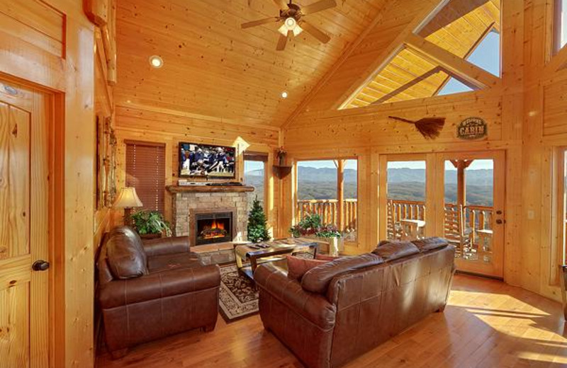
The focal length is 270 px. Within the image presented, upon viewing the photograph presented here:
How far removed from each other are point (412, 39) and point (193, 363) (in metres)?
5.94

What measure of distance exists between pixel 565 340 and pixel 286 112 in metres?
5.78

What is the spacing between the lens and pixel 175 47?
438cm

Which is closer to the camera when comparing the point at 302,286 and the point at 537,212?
the point at 302,286

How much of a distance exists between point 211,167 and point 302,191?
2330mm

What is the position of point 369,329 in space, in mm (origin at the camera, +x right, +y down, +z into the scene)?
(713, 1206, 2229)

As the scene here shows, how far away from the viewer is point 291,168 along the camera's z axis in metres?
6.68

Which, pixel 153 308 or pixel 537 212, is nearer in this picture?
pixel 153 308

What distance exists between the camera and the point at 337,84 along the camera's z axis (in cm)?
597

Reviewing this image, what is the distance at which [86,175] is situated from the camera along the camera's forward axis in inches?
79.1

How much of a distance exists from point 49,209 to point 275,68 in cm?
456

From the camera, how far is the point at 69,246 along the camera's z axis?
1.87m

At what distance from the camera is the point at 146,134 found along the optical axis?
511 centimetres

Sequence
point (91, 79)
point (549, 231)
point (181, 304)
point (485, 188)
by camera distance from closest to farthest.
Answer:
1. point (91, 79)
2. point (181, 304)
3. point (549, 231)
4. point (485, 188)

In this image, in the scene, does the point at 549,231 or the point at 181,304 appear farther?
the point at 549,231

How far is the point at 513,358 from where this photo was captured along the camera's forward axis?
233 centimetres

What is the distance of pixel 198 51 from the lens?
15.0 ft

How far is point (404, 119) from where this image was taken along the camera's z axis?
5.09 m

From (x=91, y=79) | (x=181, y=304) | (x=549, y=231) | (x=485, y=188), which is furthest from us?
(x=485, y=188)

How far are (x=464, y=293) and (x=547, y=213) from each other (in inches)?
63.7

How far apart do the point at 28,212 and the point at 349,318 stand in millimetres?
2321

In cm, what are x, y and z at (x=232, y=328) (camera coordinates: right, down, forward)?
(-53, 150, 279)

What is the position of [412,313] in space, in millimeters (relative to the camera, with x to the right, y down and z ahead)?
(1257, 1264, 2615)
